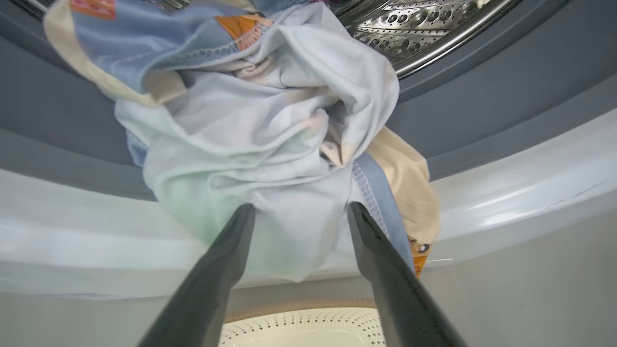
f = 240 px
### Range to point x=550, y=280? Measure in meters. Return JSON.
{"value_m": 0.402}

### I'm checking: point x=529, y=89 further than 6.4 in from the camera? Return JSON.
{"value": false}

